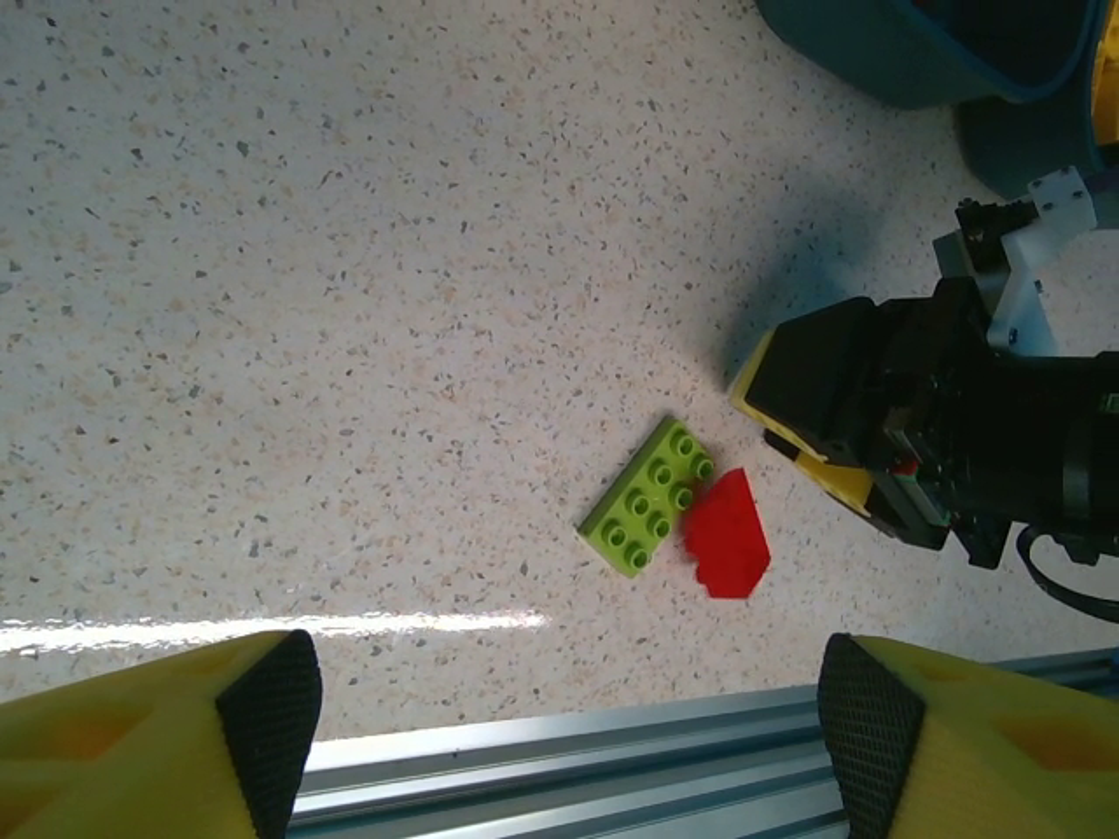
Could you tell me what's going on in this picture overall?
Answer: A pale, speckled surface is seen from above, with a couple of small, brightly coloured pieces lying on it. A dark robotic gripper reaches in from the right, while two finger tips poke in at the bottom corners. Some containers sit in the top right corner.
Is the red brick at (724, 533) more than 0.7 inches wide, edge to edge? (yes/no)
Answer: Yes.
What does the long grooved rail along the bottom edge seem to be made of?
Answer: It seems to be made of a silvery metal, probably aluminium.
What's your best estimate of how long the red brick at (724, 533) is?
Answer: 2.1 inches.
What is the maximum extent of the green brick at (647, 499)?
Answer: 2.5 inches.
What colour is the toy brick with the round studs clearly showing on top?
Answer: The studded brick is lime green.
